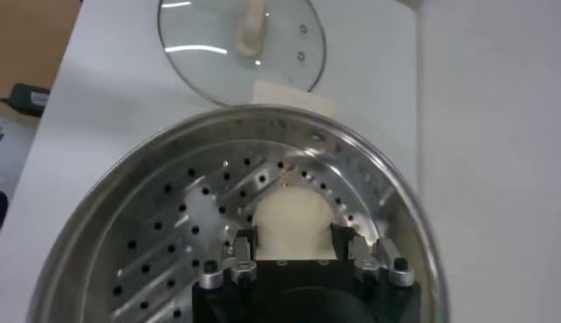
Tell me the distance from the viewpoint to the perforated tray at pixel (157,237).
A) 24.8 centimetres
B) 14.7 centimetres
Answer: A
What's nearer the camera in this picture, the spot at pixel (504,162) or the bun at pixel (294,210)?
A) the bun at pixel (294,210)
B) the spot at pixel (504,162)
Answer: A
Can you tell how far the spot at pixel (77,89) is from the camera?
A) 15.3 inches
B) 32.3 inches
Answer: A
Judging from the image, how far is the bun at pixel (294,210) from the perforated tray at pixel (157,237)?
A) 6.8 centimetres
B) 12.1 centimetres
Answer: B
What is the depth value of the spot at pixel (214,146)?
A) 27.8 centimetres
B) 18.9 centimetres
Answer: A
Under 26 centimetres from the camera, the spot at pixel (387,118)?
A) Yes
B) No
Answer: B
